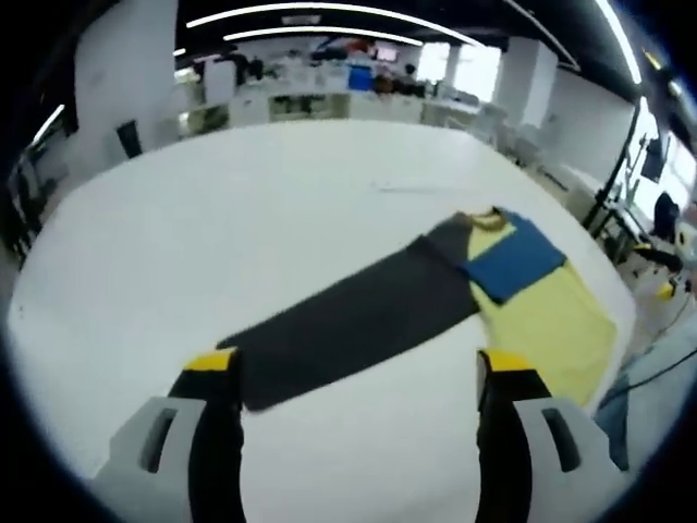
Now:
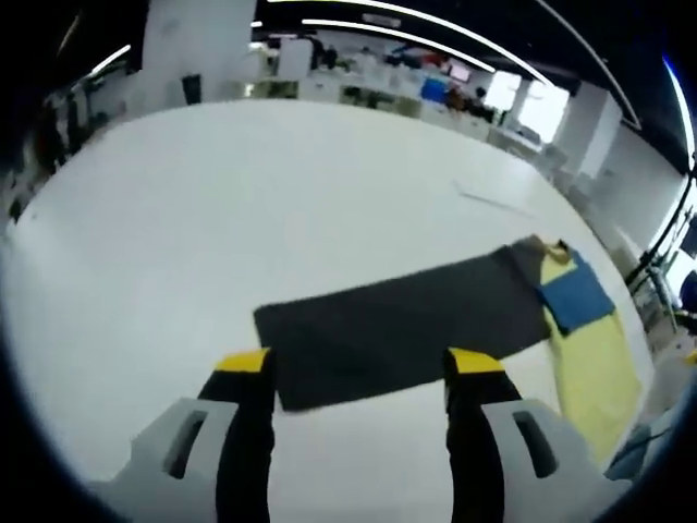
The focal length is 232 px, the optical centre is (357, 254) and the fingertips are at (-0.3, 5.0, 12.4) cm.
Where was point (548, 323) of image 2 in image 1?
[476, 297]
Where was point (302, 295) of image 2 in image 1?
[253, 322]
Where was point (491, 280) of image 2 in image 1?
[411, 272]
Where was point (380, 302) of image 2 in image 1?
[312, 317]
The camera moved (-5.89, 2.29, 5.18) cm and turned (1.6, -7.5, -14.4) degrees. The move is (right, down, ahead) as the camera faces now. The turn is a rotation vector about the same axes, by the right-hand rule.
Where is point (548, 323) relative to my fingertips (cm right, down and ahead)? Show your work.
In image 1: (476, 297)
Lens distortion: too large to triangulate
Depth ≈ 21.1 cm
Right of the camera ≈ 24.4 cm
Down from the camera ≈ 8.7 cm
Offset = (right, down, depth) - fingertips = (24.4, 8.7, 21.1) - (-0.3, 5.0, 12.4) = (24.7, 3.7, 8.7) cm
Would closing now pinch that exact spot? no
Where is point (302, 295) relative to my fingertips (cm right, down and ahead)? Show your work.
In image 1: (253, 322)
Lens distortion: too large to triangulate
Depth ≈ 19.2 cm
Right of the camera ≈ -4.7 cm
Down from the camera ≈ 3.5 cm
Offset = (right, down, depth) - fingertips = (-4.7, 3.5, 19.2) - (-0.3, 5.0, 12.4) = (-4.4, -1.5, 6.8) cm
Would closing now pinch that exact spot? no
